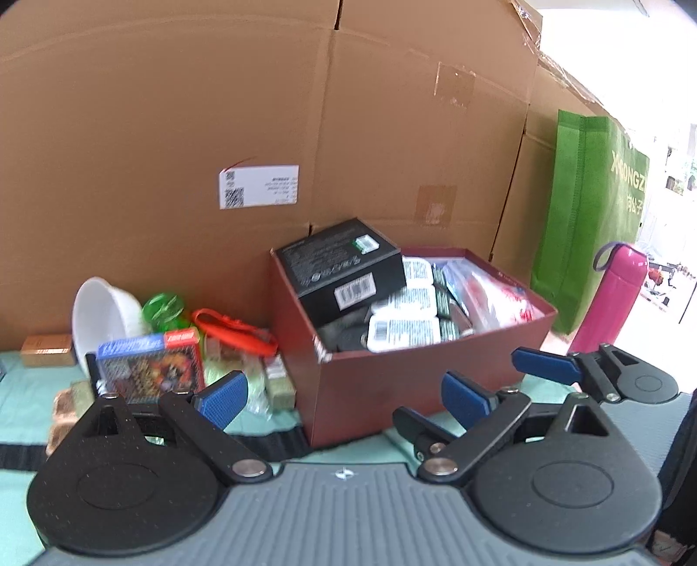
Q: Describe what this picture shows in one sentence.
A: A black robotic gripper with blue pads is in front of a reddish-brown box of packaged items, with assorted small objects on a green surface to the left, cardboard behind, and a green bag and pink bottle to the right.
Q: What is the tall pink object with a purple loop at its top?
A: It is a pink bottle with a purple carrying loop.
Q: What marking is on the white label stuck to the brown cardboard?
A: Square black-and-white codes and printed text
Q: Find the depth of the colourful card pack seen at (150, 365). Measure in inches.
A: Maybe 8.7 inches.
